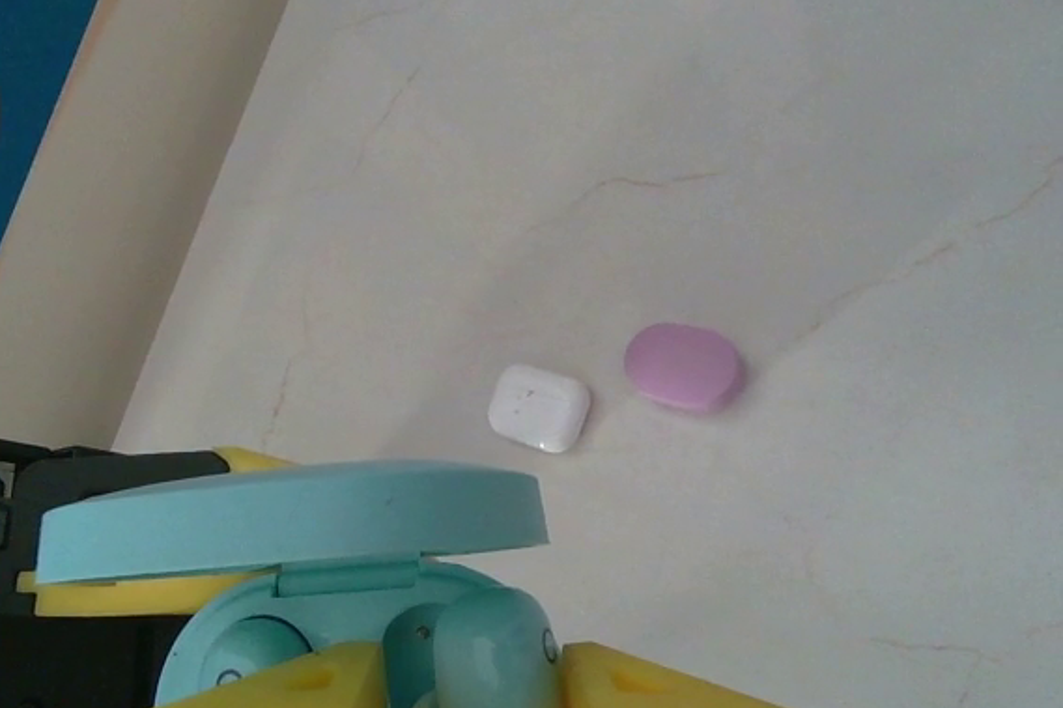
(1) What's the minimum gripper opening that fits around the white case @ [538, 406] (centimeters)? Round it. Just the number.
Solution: 6
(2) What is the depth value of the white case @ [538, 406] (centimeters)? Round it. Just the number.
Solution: 42
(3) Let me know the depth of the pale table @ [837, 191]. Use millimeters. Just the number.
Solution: 372
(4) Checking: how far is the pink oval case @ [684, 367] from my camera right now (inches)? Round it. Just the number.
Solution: 15
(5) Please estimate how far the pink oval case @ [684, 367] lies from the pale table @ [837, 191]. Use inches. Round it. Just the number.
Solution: 5
